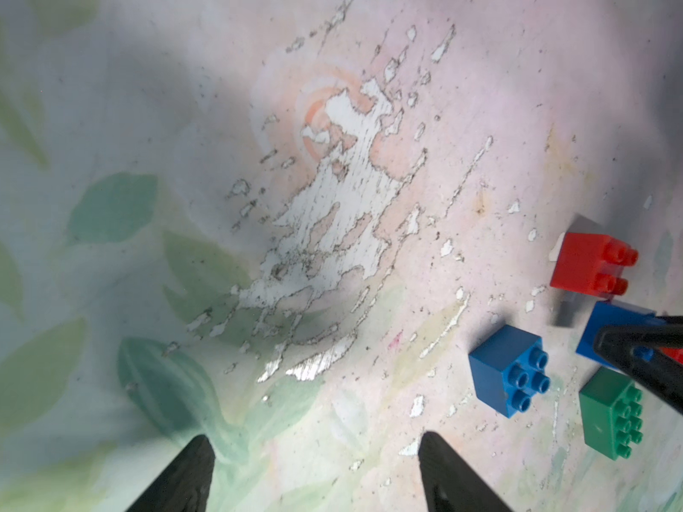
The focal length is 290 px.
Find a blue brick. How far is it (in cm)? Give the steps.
Pixel: (508, 363)
Edge pixels: (478, 398), (541, 346)
Apparent span = √((541 - 478)² + (398 - 346)²) = 82 px
Actual span ≈ 4.2 cm
Distance from the camera = focal length · actual span / apparent span = 290 · 4.2 / 82 = 14.9 cm
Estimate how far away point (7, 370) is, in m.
0.078
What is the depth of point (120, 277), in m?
0.085
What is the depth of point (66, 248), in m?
0.078
